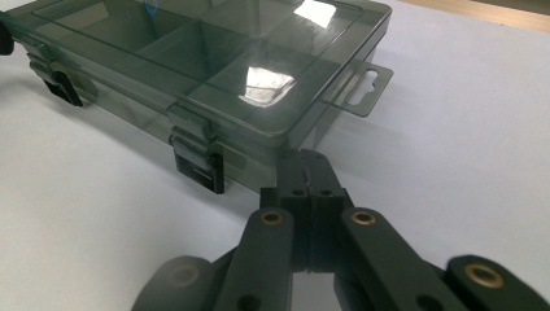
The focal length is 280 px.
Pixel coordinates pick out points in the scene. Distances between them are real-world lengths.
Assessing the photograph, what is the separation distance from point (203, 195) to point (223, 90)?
0.05 metres

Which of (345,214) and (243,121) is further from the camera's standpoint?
(243,121)

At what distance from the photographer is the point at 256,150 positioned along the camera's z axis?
106 millimetres

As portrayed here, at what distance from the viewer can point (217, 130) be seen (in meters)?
0.11

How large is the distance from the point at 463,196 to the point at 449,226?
0.02 metres

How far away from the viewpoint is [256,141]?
0.10 meters

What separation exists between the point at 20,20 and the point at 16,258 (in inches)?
5.30

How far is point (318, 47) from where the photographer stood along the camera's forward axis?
14.3 centimetres

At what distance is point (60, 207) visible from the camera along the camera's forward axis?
0.440 feet

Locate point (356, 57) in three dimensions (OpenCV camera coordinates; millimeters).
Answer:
(40, -48, 137)

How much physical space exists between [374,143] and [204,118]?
97mm

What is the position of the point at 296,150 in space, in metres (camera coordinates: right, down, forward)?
(0.008, -0.001, 0.098)

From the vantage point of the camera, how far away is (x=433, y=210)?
0.13 m

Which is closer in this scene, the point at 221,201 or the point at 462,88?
the point at 221,201

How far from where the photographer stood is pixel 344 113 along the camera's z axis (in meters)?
0.17

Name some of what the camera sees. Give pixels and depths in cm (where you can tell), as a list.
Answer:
- box (214, 64)
- latch (197, 161): 12.1 cm

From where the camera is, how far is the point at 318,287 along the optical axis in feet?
0.36

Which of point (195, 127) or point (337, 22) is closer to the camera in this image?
point (195, 127)
